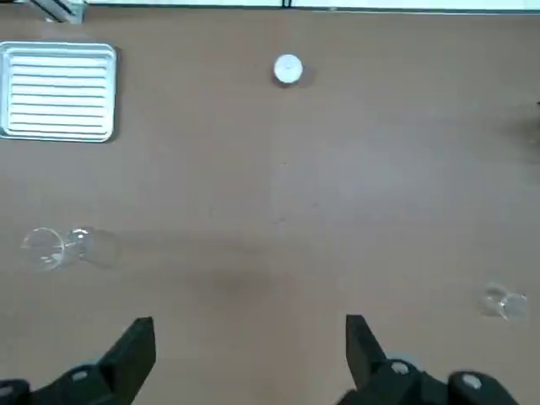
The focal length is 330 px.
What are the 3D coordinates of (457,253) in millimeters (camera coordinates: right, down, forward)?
(356, 95, 619)

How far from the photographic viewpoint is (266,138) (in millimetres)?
641

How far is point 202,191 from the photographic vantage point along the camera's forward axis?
25.69 inches

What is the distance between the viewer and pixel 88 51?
0.66 meters

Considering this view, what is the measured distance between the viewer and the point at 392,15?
2.032ft

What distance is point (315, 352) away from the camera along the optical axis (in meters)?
0.64

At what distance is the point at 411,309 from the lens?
2.055 feet

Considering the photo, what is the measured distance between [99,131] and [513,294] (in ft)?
2.86

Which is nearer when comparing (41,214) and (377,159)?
(377,159)

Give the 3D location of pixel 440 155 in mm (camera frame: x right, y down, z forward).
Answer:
(321, -92, 618)

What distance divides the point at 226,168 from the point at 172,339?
0.36 m

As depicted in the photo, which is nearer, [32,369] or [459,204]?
[459,204]

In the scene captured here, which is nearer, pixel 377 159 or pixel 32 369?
pixel 377 159

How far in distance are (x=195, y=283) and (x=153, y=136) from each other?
0.31 metres

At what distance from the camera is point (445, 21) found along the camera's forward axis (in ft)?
2.01

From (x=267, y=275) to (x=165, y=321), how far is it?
23.0 centimetres

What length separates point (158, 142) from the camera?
0.66 meters
